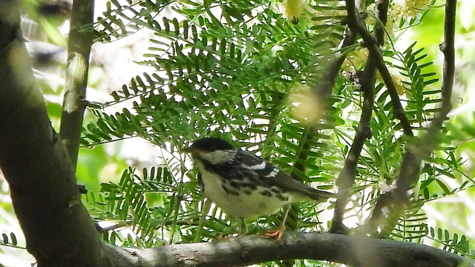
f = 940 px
A ruler laid along the bird located at [247, 182] would read about 12.2 cm.
Relative to the camera, the bird located at [247, 182] sits at a depth of 78.9 cm.
In reality, the bird located at [247, 182] is 5.1 cm wide.
